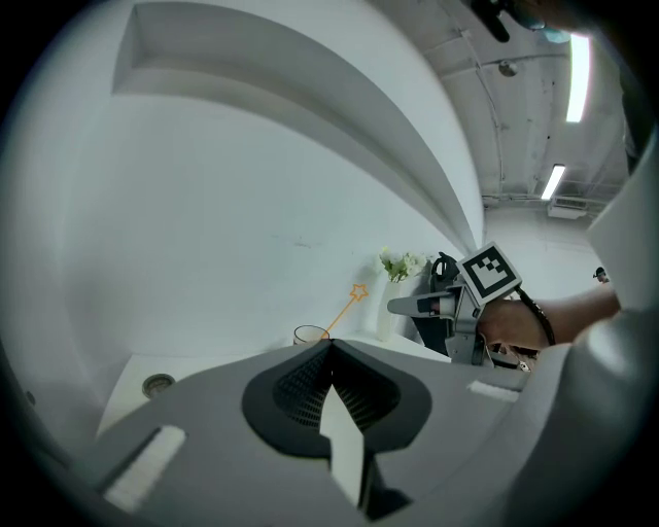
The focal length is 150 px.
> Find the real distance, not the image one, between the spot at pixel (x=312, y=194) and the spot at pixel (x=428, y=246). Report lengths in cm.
83.6 centimetres.
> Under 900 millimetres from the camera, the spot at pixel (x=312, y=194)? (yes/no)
Yes.
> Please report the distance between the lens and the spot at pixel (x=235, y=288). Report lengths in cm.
29.9 centimetres.
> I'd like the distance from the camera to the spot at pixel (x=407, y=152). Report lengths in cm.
50.8 centimetres.
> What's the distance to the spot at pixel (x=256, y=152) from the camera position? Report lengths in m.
0.284 metres.
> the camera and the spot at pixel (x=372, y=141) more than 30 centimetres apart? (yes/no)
Yes.
